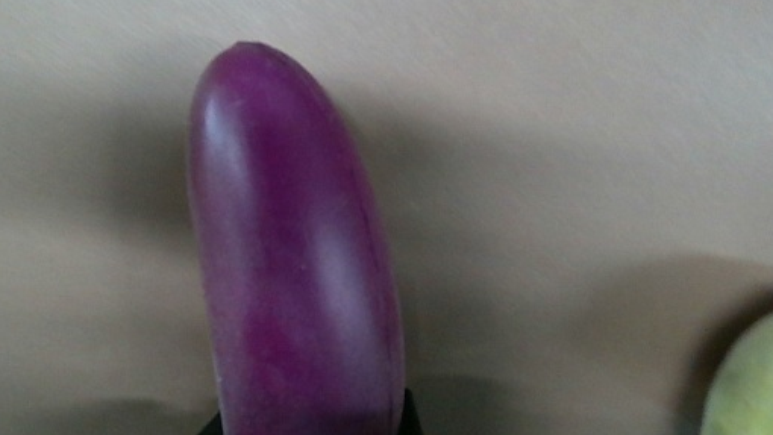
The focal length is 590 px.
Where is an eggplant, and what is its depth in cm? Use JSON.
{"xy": [294, 255], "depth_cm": 10.2}
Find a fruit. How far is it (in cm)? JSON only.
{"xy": [769, 406], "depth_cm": 14.4}
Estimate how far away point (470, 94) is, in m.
0.145
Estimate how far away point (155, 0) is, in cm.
13.0
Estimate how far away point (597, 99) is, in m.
0.150
